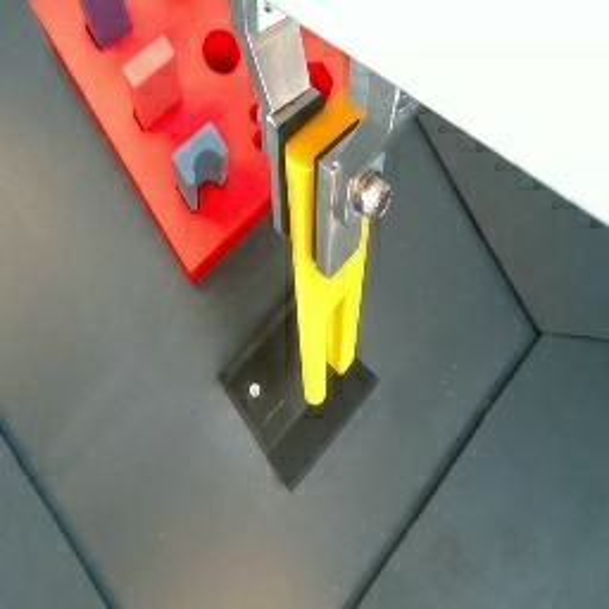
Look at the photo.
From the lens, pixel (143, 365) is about 36.1 centimeters away.
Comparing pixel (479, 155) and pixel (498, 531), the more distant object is pixel (479, 155).
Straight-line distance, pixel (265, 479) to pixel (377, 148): 32.0 centimeters.
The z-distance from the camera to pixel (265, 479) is 37.6 centimeters.
